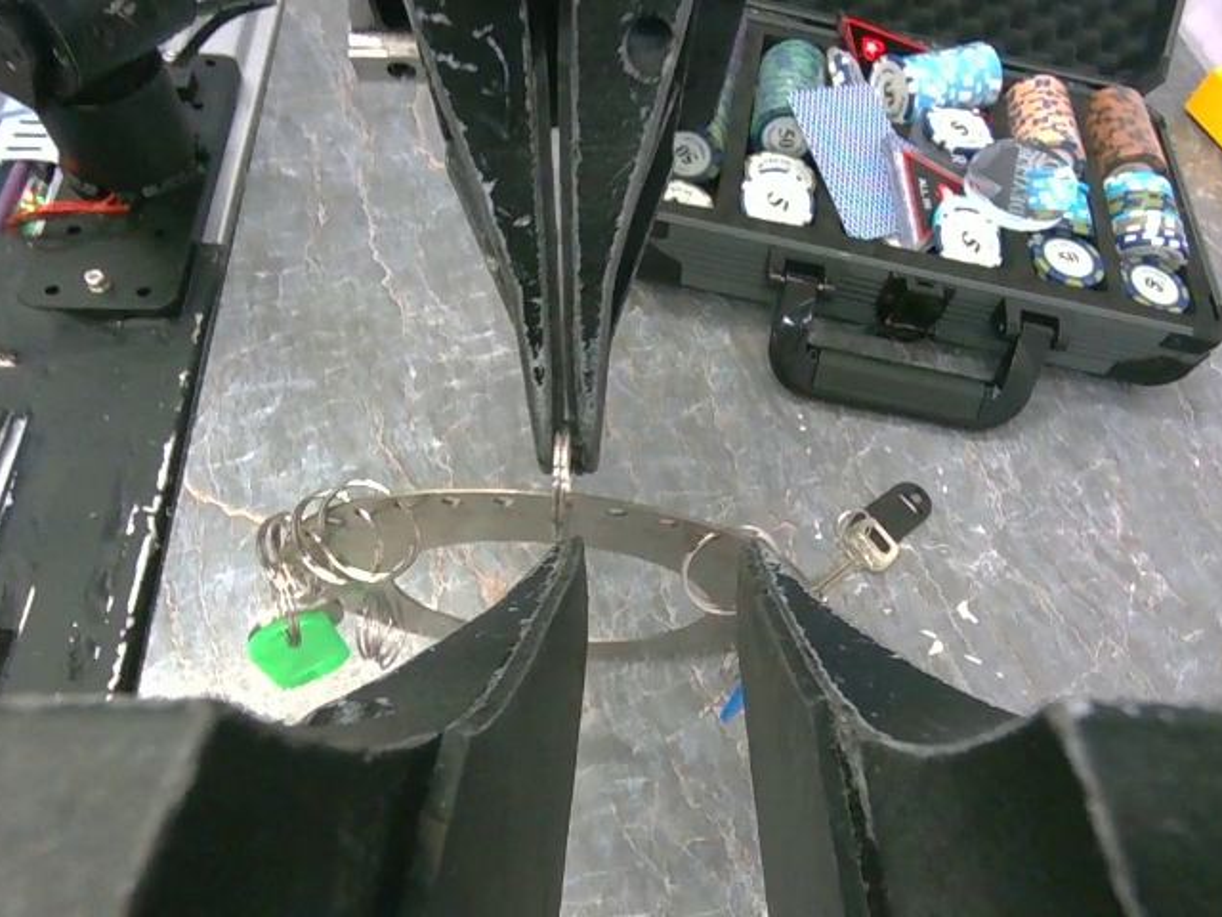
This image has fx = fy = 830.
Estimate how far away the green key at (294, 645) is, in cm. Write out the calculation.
Real span ≈ 2.7 cm
Edge pixels: (282, 620), (312, 680)
Apparent span = √((312 − 282)² + (680 − 620)²) = 67 px
Distance from the camera = focal length × real span / apparent span = 830 × 2.7 / 67 = 33.4 cm
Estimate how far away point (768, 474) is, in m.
0.405
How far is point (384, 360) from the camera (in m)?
0.408
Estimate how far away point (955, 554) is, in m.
0.396
